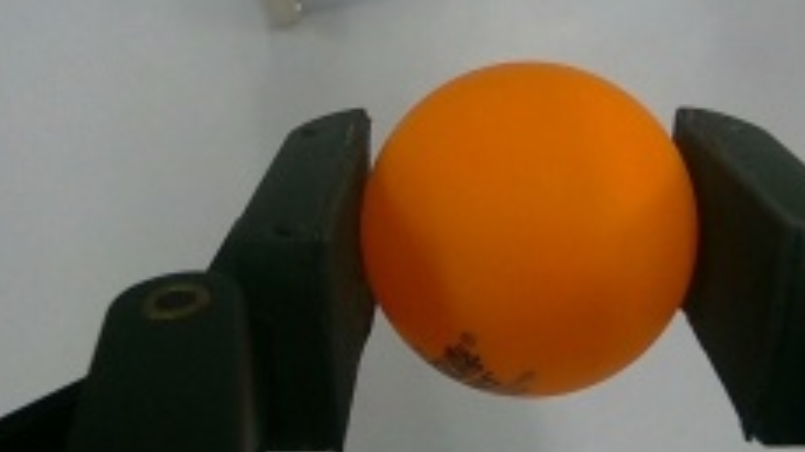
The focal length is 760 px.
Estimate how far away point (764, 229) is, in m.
0.08
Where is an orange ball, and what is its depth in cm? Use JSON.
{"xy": [526, 211], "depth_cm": 8.7}
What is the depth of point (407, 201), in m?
0.09
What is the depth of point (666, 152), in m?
0.09
